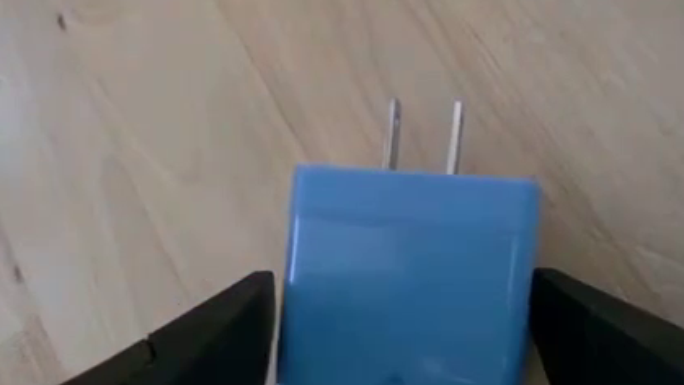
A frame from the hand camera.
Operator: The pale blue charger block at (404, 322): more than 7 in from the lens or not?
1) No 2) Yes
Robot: 1)
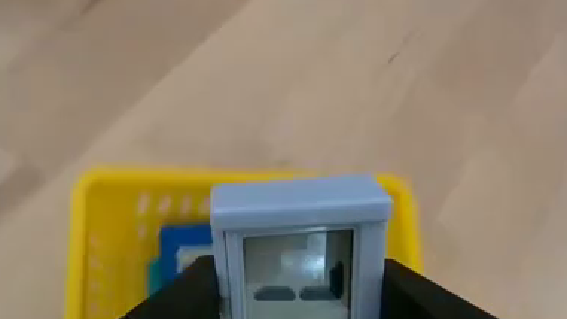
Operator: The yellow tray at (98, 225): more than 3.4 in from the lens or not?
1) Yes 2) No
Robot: 1)
